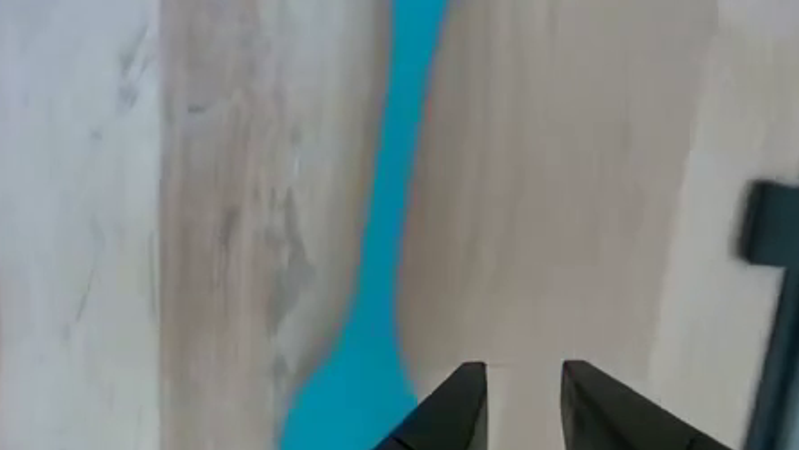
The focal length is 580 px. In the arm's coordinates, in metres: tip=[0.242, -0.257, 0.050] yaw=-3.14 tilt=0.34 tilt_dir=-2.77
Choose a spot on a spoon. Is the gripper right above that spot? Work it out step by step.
Spoon: at (355, 400)
Going straight down, the gripper lands at: (442, 306)
Error right in the picture ~ -0.025 m
Error up in the picture ~ -0.024 m
Picture right, in the arm's axes = (cos(yaw), sin(yaw)) = (cos(-3.14), sin(-3.14)) = (-1.000, -0.002)
Picture up, in the arm's axes = (-sin(yaw), cos(yaw)) = (0.002, -1.000)
Move = error right * picture right + error up * picture up = -0.025 * (-1.000, -0.002) + (-0.024) * (0.002, -1.000) = (0.025, 0.024) m
New position = tip + move = (0.242, -0.257) + (0.025, 0.024) = (0.267, -0.233) m
Length of the move = sqrt(0.025**2 + 0.024**2) = 0.035 m
Lined up (within 0.02 m)? 0.035 >= 0.02, so no
